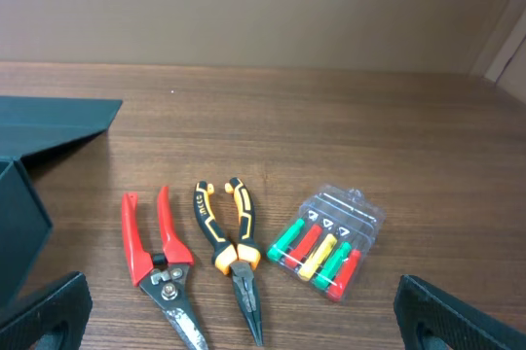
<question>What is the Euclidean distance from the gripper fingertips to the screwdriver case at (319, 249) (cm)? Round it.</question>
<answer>20</answer>
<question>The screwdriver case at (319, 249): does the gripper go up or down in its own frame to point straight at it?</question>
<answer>down</answer>
